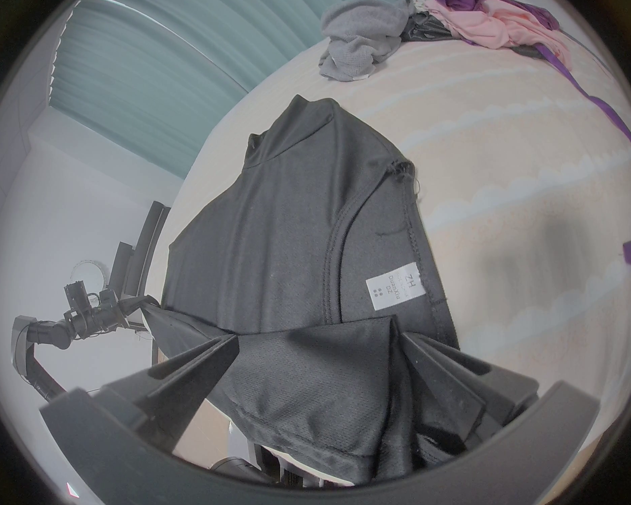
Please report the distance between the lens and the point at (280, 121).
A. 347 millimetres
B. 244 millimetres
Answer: B.
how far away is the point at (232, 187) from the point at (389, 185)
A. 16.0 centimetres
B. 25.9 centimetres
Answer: B.
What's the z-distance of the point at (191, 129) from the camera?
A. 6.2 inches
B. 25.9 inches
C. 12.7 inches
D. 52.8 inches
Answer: D.
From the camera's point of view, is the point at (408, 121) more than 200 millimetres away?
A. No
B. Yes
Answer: A.
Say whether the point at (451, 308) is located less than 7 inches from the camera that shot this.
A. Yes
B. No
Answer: A.
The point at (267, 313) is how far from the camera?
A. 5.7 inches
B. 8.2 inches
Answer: A.
